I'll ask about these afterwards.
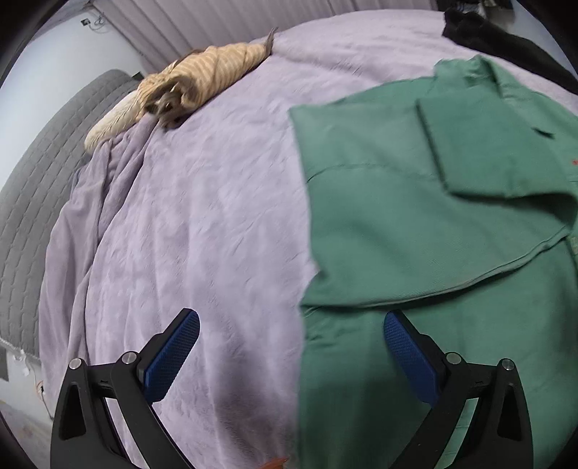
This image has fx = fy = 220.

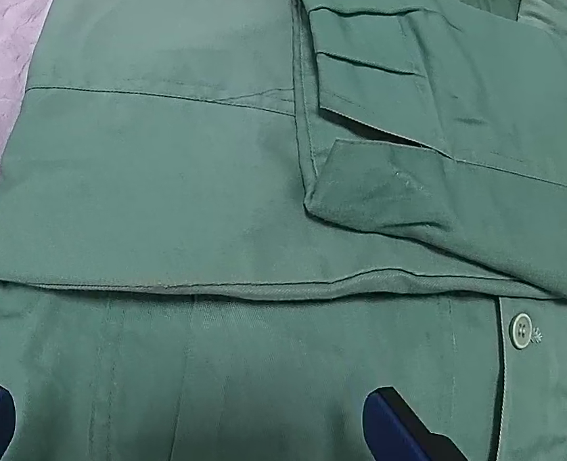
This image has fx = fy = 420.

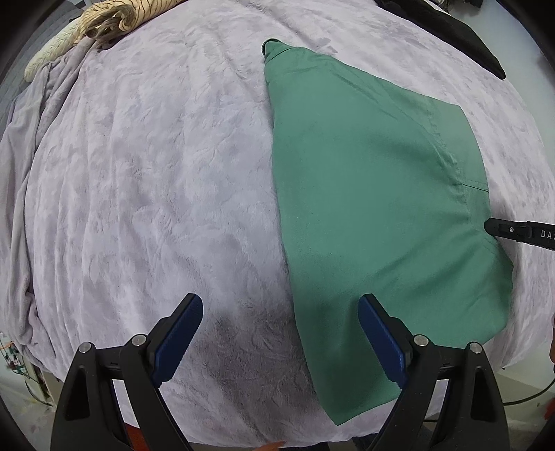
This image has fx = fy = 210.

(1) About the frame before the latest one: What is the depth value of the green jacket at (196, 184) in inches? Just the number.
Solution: 6.4
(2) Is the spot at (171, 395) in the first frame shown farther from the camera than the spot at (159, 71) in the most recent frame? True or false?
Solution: false
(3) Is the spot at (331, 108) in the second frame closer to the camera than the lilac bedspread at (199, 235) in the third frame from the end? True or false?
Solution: true
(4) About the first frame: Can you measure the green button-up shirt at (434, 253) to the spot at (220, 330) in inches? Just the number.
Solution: 5.9
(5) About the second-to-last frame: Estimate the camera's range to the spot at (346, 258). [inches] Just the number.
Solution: 6.3
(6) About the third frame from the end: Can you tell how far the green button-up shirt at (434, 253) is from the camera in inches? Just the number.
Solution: 4.3
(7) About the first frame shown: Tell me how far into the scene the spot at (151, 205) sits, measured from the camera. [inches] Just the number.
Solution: 11.5
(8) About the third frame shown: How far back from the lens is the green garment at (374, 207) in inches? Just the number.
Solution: 5.6
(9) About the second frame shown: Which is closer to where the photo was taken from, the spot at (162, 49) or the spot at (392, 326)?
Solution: spot at (392, 326)
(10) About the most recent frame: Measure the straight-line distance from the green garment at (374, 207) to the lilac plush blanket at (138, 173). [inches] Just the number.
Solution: 9.4
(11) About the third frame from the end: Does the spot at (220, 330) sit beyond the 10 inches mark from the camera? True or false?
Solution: false
